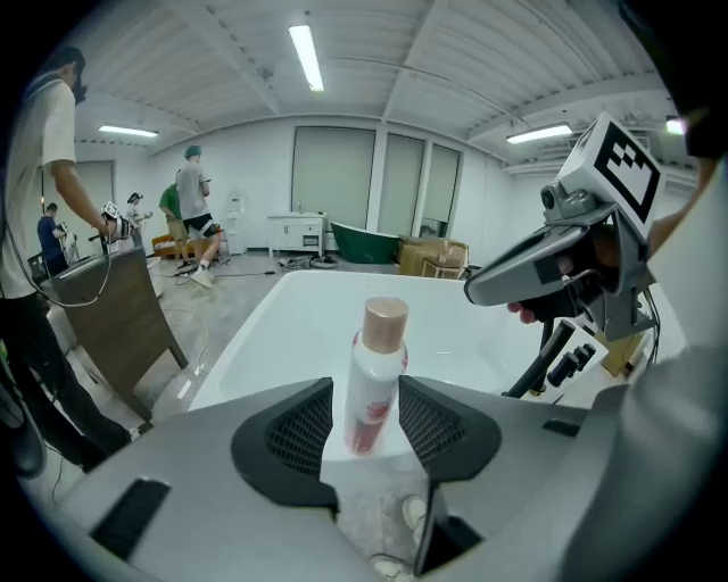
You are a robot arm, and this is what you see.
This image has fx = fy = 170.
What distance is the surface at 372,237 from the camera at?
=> Around 2.83 metres
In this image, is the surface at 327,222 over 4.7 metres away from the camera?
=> No
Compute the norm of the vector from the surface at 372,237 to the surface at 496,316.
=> Around 2.33 metres
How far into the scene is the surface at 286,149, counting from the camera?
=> Around 2.50 metres
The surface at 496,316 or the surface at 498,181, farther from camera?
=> The surface at 498,181
